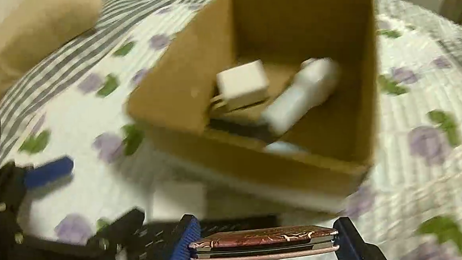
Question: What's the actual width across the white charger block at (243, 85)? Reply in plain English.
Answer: Roughly 58 mm.

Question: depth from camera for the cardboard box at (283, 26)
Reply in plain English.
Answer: Roughly 292 mm.

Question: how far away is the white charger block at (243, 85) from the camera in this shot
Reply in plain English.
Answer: It's about 273 mm away.

